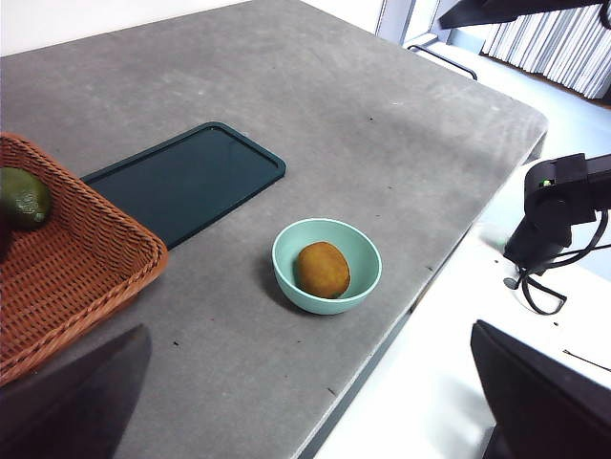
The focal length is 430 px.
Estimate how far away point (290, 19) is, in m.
1.078
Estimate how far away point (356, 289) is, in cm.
47.9
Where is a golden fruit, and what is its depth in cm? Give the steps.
Pixel: (323, 270)
Opposite edges: (296, 270), (348, 270)
Apparent size = 348 − 296 = 52 px
Real size ≈ 5.8 cm
Depth = focal length × real size / apparent size = 430 × 5.8 / 52 = 48.0 cm
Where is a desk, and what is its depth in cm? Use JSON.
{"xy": [382, 124], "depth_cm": 79.3}
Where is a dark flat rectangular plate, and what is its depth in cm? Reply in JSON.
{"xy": [182, 177], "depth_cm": 59.6}
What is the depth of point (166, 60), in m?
0.825
